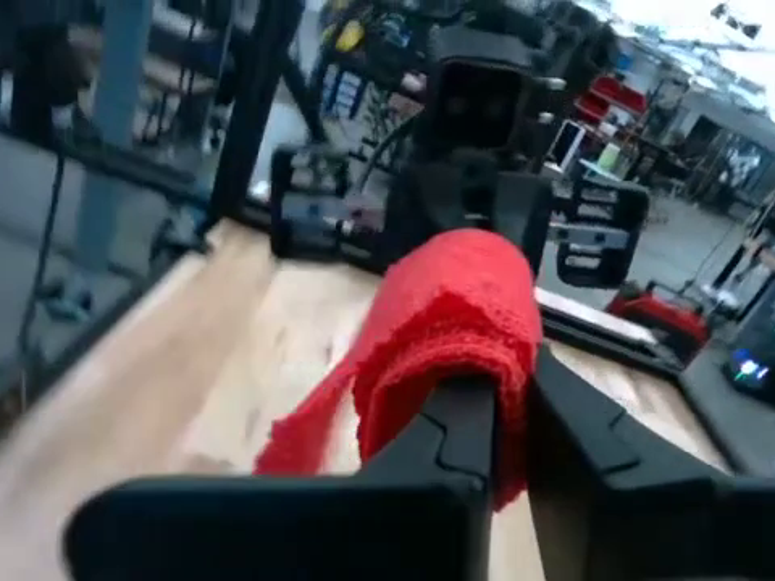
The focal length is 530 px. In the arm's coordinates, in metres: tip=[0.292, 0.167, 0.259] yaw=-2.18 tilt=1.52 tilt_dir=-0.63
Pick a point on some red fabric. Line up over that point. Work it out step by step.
Red fabric: at (454, 321)
Spot straight below the gripper: (501, 376)
Error right in the picture: about -0.015 m
Error up in the picture: about -0.007 m (measured in the arm's xy plane; from this camera angle, the point appears above the landing spot)
Picture right, in the arm's axes = (cos(yaw), sin(yaw)) = (cos(-2.18), sin(-2.18)) = (-0.572, -0.820)
Picture up, in the arm's axes = (-sin(yaw), cos(yaw)) = (0.820, -0.572)
Move = error right * picture right + error up * picture up = -0.015 * (-0.572, -0.820) + (-0.007) * (0.820, -0.572) = (0.003, 0.016) m
Target = tip + move = (0.292, 0.167) + (0.003, 0.016) = (0.295, 0.183) m
Distance to move = sqrt(0.003^2 + 0.016^2) = 0.016 m
Lined up to begin with (within 0.02 m)? 0.016 < 0.02, so yes
